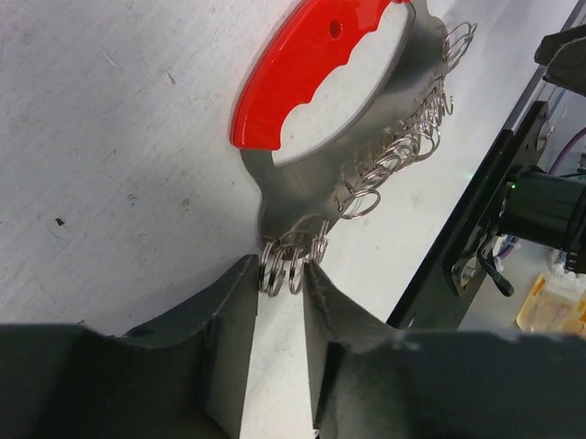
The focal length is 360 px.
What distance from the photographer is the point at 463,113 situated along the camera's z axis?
24.5cm

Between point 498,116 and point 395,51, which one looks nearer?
point 395,51

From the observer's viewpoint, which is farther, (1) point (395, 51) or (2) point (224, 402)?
(1) point (395, 51)

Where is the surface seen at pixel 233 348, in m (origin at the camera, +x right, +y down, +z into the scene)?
(-0.016, 0.035, 0.101)

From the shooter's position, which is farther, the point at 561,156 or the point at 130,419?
the point at 561,156

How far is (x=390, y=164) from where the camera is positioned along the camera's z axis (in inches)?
7.71

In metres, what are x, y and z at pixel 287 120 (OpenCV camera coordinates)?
(-0.001, -0.041, 0.142)

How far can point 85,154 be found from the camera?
0.323ft

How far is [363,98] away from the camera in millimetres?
169

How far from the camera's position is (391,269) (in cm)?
24.3

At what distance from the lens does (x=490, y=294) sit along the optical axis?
0.442 metres

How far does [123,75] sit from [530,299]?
726 mm

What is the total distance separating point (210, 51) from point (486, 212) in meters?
0.290

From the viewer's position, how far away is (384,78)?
0.571 ft

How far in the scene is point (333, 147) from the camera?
16.3cm

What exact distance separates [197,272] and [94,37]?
0.081 m

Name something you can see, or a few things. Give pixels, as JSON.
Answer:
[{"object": "end rings", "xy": [291, 265]}]

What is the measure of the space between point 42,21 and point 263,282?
114 millimetres
